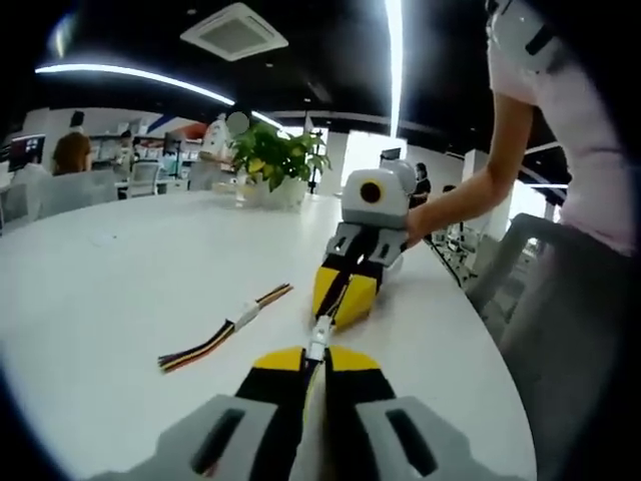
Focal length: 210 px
- Is it the spot at pixel [418, 313] or the spot at pixel [156, 305] that's farther from the camera?
- the spot at pixel [418, 313]
- Between the spot at pixel [348, 77] and the spot at pixel [431, 163], which is further from where the shot was taken?
- the spot at pixel [431, 163]
- Estimate how far from the lens the spot at pixel [348, 164] is. Roughly is fine.
- 5.1 m
- Which one is more in the foreground, the spot at pixel [365, 131] or the spot at pixel [478, 368]?
- the spot at pixel [478, 368]
